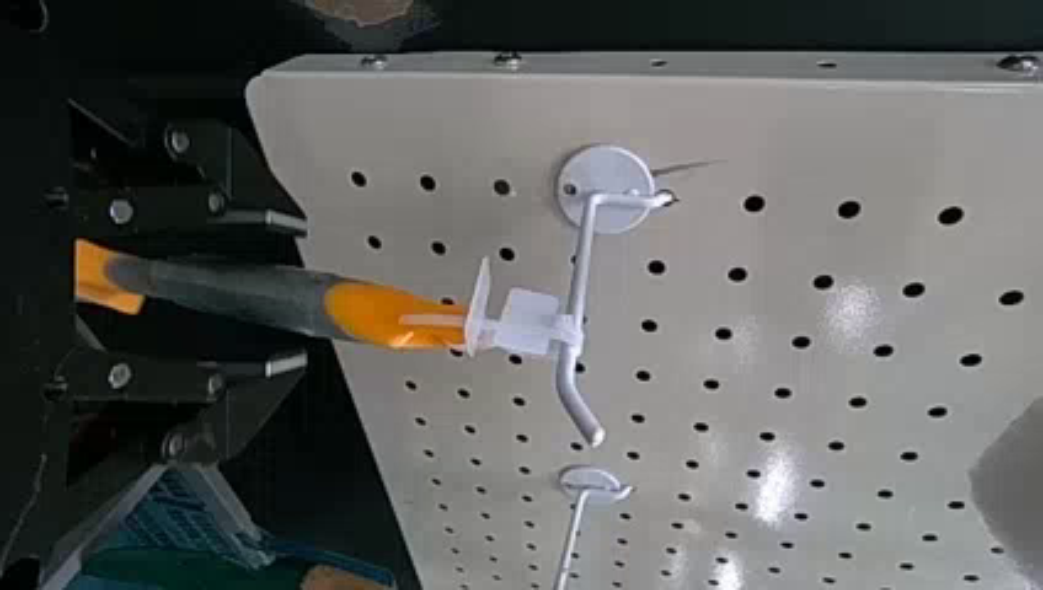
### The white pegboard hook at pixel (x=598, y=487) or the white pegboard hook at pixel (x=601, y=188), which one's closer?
the white pegboard hook at pixel (x=601, y=188)

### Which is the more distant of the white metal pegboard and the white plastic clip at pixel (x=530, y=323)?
the white metal pegboard

